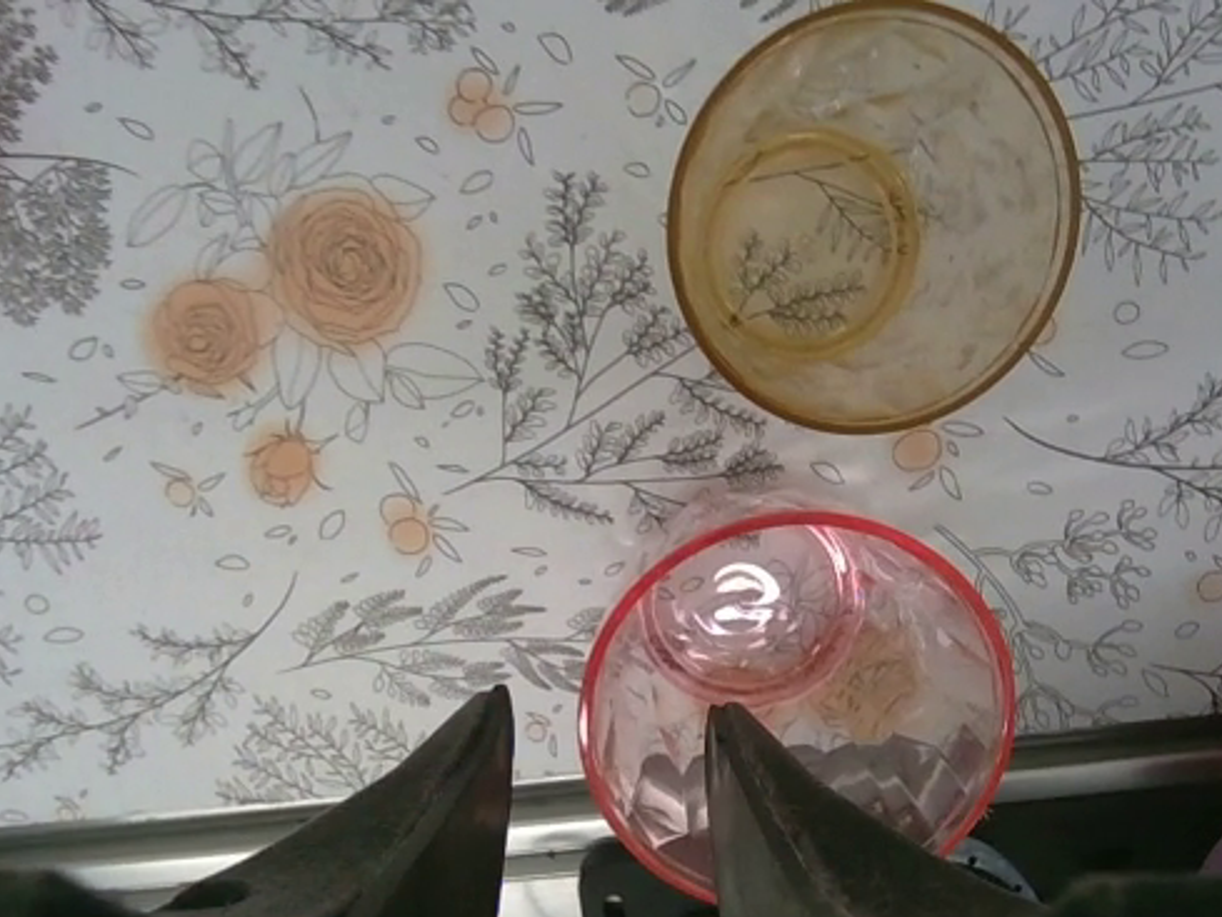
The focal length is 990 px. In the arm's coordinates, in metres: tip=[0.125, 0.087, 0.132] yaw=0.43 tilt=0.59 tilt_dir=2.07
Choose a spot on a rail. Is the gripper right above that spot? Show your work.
Rail: pixel (141, 855)
Where the gripper would land: (619, 645)
Error right in the picture ≈ -0.151 m
Error up in the picture ≈ -0.101 m
Picture right, in the arm's axes = (cos(yaw), sin(yaw)) = (cos(0.43), sin(0.43)) = (0.909, 0.417)
Picture up, in the arm's axes = (-sin(yaw), cos(yaw)) = (-0.417, 0.909)
Move = error right × picture right + error up × picture up = -0.151 × (0.909, 0.417) + (-0.101) × (-0.417, 0.909) = (-0.095, -0.155) m
New position = tip + move = (0.125, 0.087) + (-0.095, -0.155) = (0.030, -0.068) m
Length of the move = √((-0.095)² + (-0.155)²) = 0.182 m
Lined up (within 0.02 m)? 0.182 ≥ 0.02, so no
